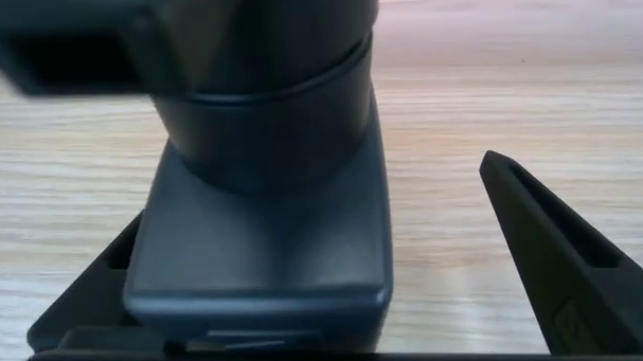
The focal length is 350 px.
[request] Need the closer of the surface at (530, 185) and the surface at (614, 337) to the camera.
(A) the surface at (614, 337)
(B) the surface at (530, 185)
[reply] (A)
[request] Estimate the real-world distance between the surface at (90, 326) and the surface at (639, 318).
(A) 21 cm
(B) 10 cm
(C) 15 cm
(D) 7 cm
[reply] (B)
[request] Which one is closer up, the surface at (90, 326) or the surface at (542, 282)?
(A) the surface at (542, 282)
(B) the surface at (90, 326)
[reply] (B)
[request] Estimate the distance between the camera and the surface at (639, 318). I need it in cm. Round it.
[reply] 6 cm
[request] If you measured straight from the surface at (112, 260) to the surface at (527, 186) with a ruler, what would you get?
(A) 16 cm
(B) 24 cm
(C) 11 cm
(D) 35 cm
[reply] (C)
